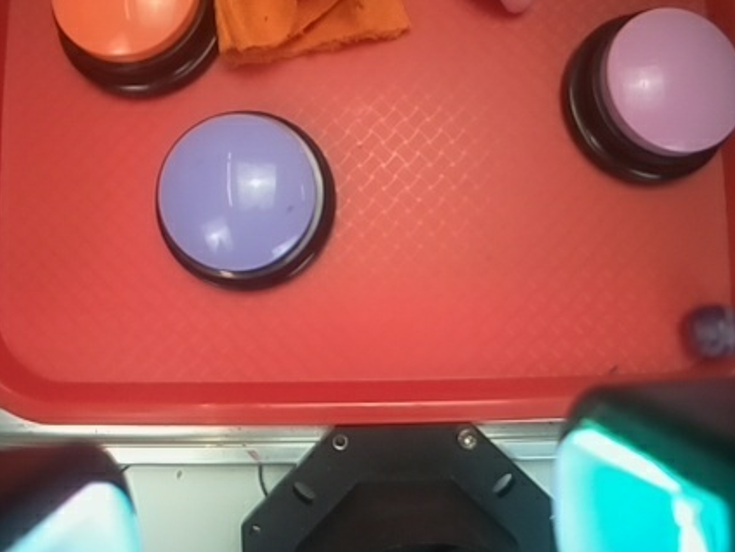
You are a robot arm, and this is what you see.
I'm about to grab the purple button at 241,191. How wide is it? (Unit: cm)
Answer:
8.0 centimeters
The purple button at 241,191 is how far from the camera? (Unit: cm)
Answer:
25.1 centimeters
